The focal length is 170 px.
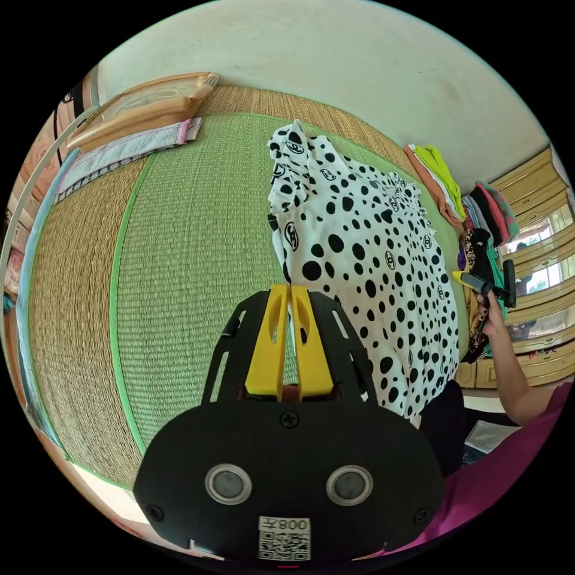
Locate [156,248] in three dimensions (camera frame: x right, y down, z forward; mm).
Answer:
(-152, -50, 150)

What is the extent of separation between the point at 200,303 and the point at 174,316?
0.031 meters

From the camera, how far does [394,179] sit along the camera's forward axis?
0.352 metres

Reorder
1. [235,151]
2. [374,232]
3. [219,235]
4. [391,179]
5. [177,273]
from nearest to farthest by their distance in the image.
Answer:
[177,273] → [219,235] → [235,151] → [374,232] → [391,179]

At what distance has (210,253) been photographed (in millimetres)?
172

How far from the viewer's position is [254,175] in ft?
0.693

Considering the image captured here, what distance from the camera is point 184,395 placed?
131 mm

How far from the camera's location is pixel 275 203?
205 millimetres

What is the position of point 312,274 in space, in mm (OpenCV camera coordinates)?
(25, -22, 204)

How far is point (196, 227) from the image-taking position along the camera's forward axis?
0.170 metres

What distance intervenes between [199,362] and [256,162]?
28.8 centimetres

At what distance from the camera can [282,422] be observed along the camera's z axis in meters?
0.047

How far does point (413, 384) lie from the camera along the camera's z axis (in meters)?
0.235

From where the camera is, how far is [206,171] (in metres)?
0.186

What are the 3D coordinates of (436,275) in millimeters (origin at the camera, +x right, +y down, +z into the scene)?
(367, -45, 331)

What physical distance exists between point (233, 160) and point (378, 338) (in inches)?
13.78

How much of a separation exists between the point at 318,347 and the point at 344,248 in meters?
0.192

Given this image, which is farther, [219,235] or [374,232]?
[374,232]

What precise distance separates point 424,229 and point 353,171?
252mm

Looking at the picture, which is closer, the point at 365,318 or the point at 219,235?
the point at 219,235

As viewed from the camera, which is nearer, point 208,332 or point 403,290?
point 208,332

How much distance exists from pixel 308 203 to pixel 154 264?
0.214 metres

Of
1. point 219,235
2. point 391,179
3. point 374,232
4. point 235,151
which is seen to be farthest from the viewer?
point 391,179
